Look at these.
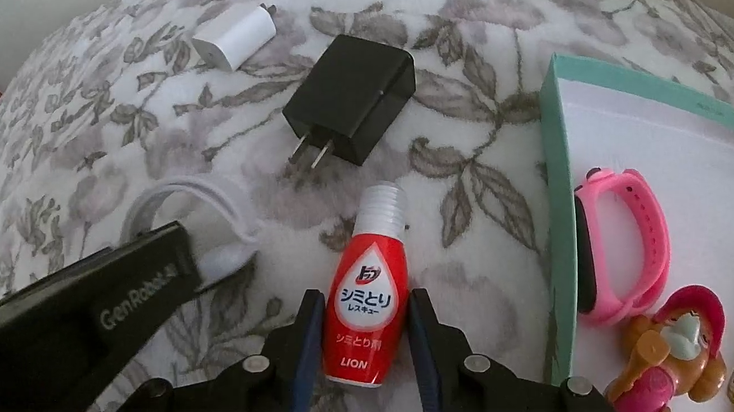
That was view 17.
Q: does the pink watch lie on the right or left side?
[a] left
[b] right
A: [b]
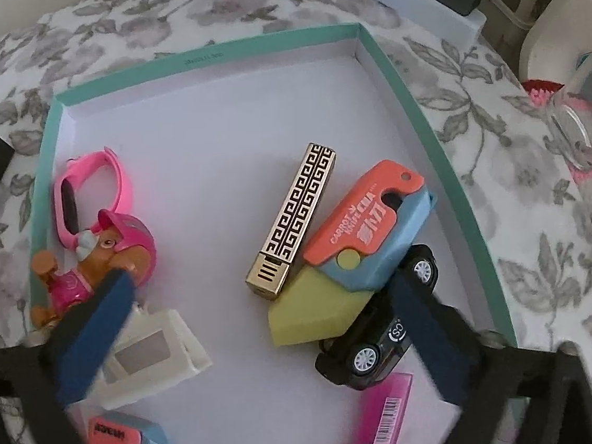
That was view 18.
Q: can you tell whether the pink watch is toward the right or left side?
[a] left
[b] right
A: [a]
